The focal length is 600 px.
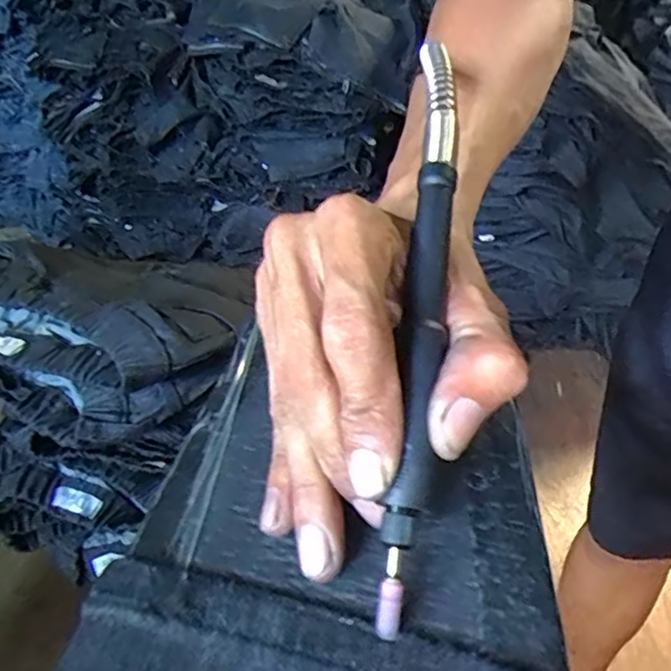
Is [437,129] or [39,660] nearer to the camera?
[437,129]

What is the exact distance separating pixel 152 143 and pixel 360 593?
1.257 meters

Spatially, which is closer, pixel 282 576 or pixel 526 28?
pixel 282 576

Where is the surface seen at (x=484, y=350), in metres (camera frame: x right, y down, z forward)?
(0.045, 0.005, 0.182)

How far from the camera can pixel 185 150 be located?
1287 mm

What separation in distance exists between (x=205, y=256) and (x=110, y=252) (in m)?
0.259

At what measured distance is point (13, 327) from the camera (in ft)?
1.857

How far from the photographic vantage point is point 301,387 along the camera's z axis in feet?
0.598

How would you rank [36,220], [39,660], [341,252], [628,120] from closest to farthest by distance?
[341,252], [39,660], [628,120], [36,220]

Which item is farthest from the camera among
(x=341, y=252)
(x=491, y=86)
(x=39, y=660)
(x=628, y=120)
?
(x=628, y=120)

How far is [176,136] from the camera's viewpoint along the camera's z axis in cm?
127.3

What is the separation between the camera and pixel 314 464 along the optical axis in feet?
0.629

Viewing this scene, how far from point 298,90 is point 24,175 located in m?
1.064

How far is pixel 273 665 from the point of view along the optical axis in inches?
6.60

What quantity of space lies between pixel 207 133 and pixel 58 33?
0.434 metres

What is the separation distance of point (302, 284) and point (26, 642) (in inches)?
41.33

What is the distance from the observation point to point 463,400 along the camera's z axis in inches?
7.05

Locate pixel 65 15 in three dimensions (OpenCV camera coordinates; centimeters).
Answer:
(-59.0, -69.9, 131.8)

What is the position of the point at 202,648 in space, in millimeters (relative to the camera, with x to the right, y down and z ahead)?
(-38, 89, 172)

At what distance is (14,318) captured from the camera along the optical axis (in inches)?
22.49

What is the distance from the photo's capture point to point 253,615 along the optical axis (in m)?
0.177

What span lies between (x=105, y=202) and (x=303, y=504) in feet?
5.092
